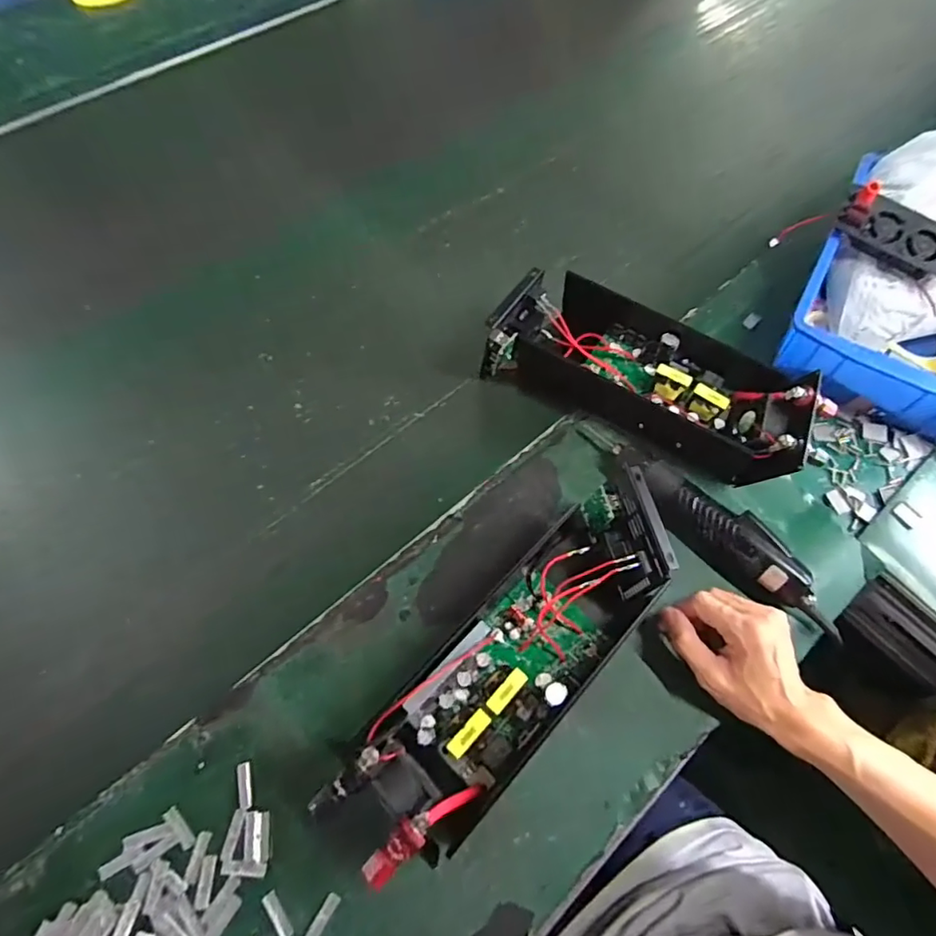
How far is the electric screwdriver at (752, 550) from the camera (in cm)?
49.1
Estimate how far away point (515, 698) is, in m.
0.369
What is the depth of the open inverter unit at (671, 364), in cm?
54.6
